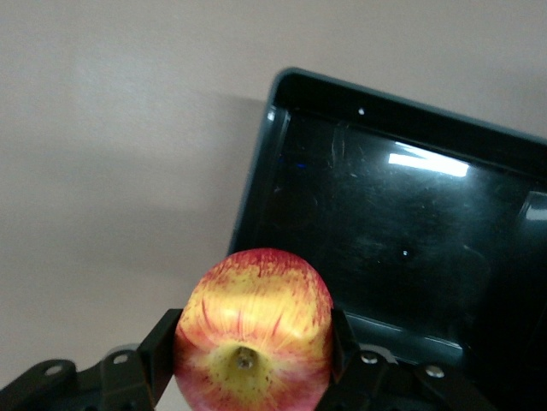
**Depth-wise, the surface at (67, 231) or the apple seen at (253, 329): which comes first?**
The apple seen at (253, 329).

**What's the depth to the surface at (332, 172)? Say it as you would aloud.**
Thirty-two centimetres.

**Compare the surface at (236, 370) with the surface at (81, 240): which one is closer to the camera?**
The surface at (236, 370).

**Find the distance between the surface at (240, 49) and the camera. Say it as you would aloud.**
Thirty-one centimetres.

